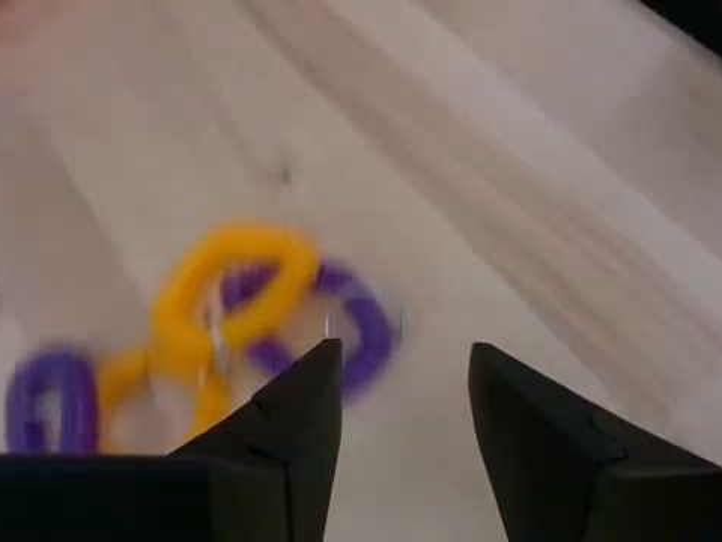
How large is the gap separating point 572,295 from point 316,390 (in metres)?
0.08

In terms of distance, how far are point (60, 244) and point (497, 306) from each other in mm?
150

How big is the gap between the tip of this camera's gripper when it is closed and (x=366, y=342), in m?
0.03

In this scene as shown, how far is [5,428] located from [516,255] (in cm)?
17.0

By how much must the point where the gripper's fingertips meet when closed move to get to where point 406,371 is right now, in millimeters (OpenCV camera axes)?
(4, 7, 26)

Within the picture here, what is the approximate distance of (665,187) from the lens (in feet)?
0.43

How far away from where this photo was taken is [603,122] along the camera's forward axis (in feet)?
0.46

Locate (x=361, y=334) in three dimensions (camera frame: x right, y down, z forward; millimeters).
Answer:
(0, 18, 140)

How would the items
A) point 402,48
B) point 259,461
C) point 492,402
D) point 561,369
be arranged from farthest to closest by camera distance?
point 402,48 → point 561,369 → point 492,402 → point 259,461

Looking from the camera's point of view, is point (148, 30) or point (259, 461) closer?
point (259, 461)

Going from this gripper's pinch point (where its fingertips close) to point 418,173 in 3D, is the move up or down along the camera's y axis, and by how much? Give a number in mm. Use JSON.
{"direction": "up", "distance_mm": 50}

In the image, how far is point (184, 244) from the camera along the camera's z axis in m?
0.16

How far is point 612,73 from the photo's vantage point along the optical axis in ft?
0.47

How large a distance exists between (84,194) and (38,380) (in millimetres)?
66

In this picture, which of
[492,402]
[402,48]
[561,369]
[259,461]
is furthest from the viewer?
[402,48]

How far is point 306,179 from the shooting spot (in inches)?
6.12

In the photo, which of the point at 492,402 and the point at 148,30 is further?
the point at 148,30

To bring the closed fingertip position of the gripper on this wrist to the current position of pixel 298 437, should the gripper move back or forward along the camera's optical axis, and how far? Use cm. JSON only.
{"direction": "back", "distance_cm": 4.6}

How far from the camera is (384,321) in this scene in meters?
0.14

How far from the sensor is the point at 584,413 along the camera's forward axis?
0.238ft

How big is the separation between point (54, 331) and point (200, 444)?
0.13m

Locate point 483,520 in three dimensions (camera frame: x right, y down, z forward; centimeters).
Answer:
(3.1, 6.3, 12.2)

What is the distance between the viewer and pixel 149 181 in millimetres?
169

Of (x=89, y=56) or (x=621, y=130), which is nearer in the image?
(x=621, y=130)

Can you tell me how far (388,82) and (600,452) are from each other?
129 millimetres

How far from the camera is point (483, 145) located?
0.14 metres

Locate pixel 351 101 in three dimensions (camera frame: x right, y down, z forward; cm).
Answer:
(-0.3, -5.5, 15.9)
